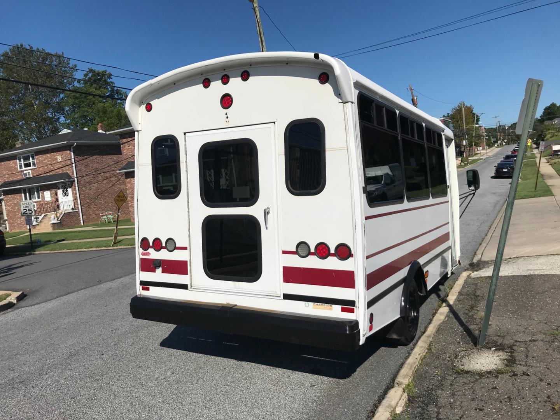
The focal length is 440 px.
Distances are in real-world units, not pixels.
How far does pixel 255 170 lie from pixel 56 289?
7634 millimetres

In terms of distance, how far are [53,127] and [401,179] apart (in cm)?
6805

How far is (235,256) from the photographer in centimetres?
425

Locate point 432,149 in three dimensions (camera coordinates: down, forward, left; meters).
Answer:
(-0.85, 6.17, -2.15)

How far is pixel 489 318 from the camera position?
486 cm

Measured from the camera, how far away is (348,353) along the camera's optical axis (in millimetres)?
4898

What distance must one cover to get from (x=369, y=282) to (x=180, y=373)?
2.26 meters

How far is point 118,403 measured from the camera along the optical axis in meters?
3.96

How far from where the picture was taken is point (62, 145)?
110 ft

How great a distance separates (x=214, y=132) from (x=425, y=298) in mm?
4301

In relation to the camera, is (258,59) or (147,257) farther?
(147,257)

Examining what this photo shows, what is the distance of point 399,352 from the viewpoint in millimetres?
4875

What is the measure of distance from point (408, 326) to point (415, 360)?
1.61 feet

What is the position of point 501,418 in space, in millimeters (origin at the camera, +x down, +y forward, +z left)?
(1590, 3342, -1688)

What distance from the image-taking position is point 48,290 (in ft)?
31.7

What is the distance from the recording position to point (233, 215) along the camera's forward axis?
13.9 ft

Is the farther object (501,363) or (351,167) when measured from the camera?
(501,363)

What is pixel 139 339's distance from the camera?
18.6 ft

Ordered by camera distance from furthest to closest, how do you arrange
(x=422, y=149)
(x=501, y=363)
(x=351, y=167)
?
(x=422, y=149) → (x=501, y=363) → (x=351, y=167)

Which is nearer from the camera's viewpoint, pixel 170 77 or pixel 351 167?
pixel 351 167

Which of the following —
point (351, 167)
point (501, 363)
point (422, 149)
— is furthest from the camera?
point (422, 149)

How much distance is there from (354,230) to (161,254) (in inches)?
84.5

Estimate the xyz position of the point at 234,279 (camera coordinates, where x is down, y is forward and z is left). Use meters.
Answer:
(0.67, 4.24, 0.44)
